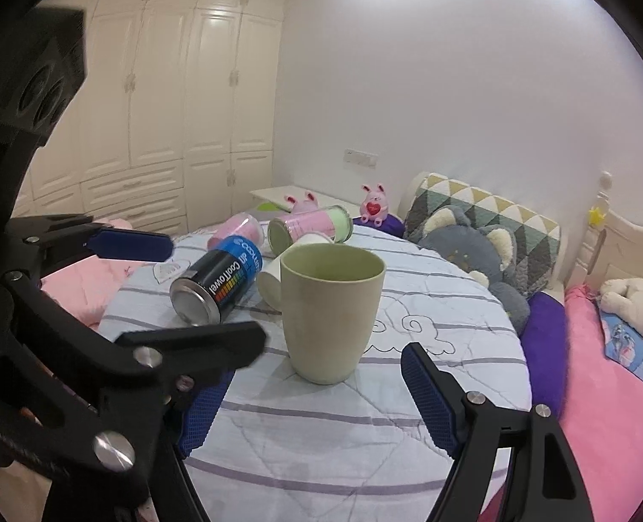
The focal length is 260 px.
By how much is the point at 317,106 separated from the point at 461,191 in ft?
3.79

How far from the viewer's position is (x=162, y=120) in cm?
138.1

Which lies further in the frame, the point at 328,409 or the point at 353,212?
the point at 353,212

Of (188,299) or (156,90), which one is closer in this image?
(188,299)

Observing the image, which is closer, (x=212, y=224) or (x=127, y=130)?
(x=127, y=130)

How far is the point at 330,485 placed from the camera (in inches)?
4.87

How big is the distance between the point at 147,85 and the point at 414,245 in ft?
6.28

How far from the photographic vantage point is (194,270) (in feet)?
0.78

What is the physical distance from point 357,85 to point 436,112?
1.787 feet

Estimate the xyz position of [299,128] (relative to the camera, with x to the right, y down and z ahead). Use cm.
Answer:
(-15.8, -99.1, 177.2)

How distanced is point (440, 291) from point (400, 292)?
0.07 m

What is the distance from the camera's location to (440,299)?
33.4 centimetres

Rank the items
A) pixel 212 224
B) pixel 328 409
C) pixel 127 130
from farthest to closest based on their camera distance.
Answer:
pixel 212 224 > pixel 127 130 > pixel 328 409

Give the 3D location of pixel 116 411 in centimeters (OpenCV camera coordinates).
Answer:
(-4.4, 3.1, 3.6)

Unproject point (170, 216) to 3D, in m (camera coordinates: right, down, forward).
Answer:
(-1.123, -0.353, 1.717)

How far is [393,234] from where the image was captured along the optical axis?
40.42 inches

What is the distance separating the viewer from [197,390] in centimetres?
6.1

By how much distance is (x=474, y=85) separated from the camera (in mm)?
832

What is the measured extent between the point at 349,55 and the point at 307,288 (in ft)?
5.57

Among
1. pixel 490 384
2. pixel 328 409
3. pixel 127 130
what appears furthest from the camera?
pixel 127 130

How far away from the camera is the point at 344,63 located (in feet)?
4.26

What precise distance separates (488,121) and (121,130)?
2089 mm

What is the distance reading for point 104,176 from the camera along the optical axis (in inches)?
48.94
